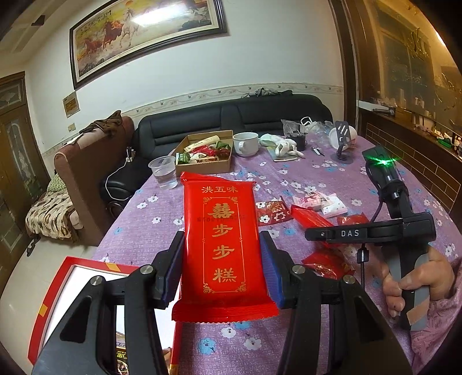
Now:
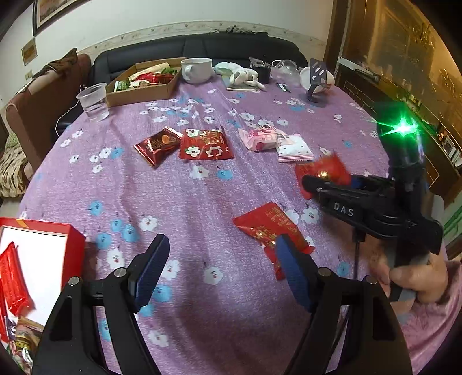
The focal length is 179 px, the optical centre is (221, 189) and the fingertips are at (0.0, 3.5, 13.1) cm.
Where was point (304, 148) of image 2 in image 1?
[340, 205]
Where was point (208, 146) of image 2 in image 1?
[275, 213]
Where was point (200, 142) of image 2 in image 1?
[268, 212]
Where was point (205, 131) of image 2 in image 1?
[270, 202]
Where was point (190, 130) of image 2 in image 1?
[259, 203]
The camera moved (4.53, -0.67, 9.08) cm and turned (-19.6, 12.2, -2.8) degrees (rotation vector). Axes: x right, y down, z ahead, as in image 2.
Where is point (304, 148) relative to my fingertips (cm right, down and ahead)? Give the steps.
Match in image 1: (340, 205)
Lens distortion: too large to triangulate
Depth by eye ≈ 23.1 cm
Right of the camera ≈ 11.9 cm
Down from the camera ≈ -5.8 cm
Offset = (right, down, depth) - fingertips = (11.9, -5.8, 23.1) - (0.0, 3.5, 13.1) = (11.9, -9.3, 10.0) cm
Between the fingers? no
